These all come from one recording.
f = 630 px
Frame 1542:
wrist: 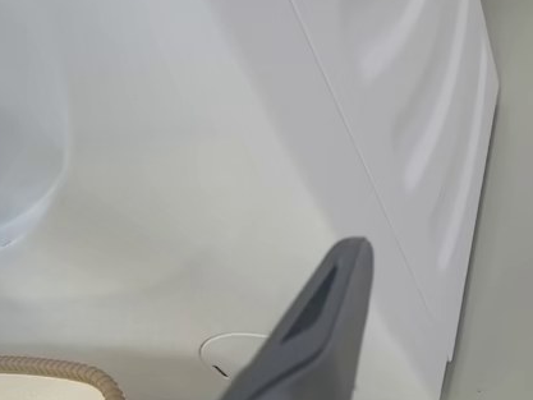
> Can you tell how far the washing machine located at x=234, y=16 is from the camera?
I'd say 26 centimeters.
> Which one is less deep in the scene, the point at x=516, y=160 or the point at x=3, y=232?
Pretty sure it's the point at x=3, y=232.
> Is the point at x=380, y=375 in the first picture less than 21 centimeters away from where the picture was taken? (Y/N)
N
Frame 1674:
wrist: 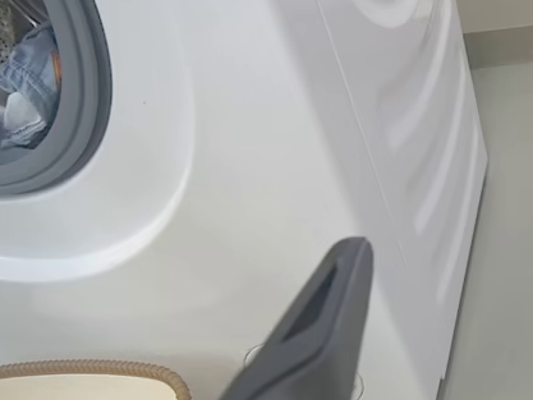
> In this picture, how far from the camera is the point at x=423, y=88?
Close to 56 centimeters.
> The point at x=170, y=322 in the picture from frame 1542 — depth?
Approximately 46 centimeters.
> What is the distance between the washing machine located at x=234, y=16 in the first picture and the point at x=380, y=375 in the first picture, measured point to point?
About 27 centimeters, straight-line.
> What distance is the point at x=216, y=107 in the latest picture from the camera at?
I'd estimate 41 centimeters.
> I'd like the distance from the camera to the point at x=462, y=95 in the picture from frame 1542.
It's about 52 centimeters away.
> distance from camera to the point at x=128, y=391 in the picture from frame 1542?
Depth: 57 centimeters.
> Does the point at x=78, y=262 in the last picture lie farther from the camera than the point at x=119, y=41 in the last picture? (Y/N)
Y
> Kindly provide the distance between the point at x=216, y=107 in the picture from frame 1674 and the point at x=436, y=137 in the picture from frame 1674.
Approximately 26 centimeters.
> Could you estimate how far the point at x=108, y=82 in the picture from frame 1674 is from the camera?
The depth is 46 centimeters.
